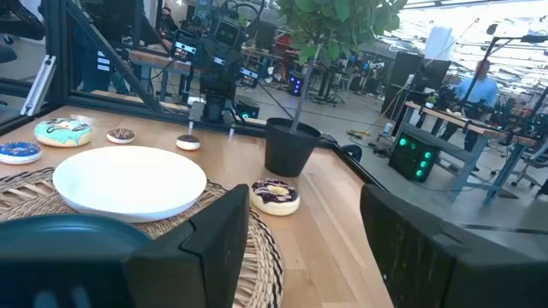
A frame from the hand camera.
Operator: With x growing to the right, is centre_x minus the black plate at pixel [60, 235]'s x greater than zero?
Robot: Yes
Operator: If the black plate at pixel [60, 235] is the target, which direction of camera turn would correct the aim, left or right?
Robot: Left
